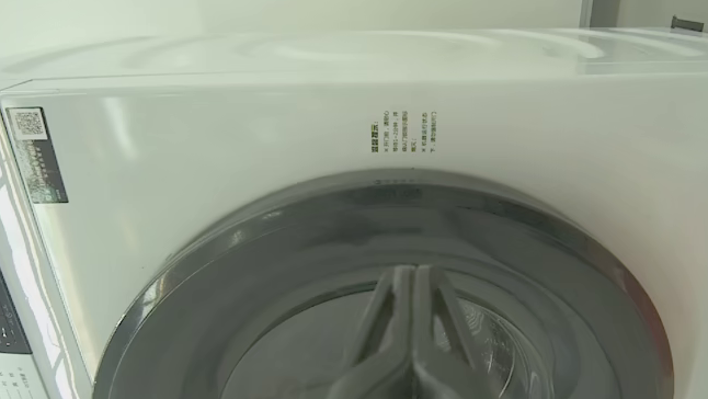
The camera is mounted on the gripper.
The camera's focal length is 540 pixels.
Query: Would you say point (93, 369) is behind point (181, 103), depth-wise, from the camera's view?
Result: Yes.
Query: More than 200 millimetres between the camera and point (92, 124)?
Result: Yes.
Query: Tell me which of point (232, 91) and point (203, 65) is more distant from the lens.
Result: point (203, 65)
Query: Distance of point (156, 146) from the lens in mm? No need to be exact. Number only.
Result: 412
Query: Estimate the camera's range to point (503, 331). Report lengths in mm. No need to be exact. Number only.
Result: 456
